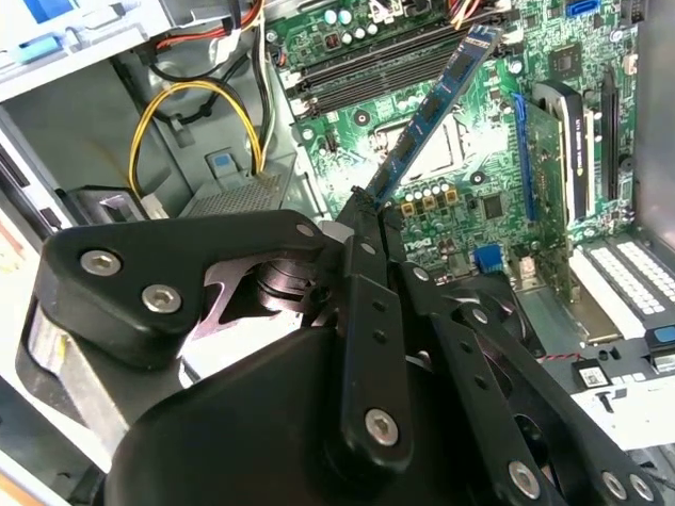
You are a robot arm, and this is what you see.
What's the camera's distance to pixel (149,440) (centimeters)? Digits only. 5.4
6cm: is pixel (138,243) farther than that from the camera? Yes
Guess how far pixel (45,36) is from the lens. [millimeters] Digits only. 159
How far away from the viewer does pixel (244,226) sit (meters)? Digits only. 0.102
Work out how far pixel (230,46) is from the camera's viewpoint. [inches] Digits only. 8.9
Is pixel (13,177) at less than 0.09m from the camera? No
